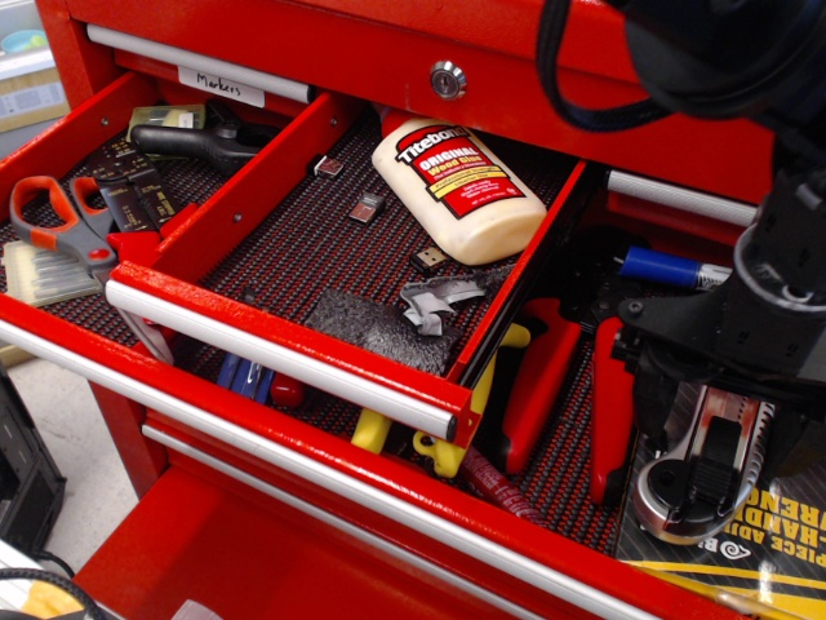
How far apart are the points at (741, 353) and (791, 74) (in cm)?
15.5
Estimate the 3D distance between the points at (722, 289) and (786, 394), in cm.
4.5
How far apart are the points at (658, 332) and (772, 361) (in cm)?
3.9
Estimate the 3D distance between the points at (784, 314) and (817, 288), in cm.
1.3
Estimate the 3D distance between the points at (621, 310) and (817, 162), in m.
0.125
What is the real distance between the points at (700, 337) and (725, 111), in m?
0.153
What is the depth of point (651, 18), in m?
0.129
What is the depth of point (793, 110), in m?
0.169
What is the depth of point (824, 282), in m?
0.233
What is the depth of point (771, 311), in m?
0.245
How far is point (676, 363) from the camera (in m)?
0.304
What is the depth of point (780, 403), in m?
0.299
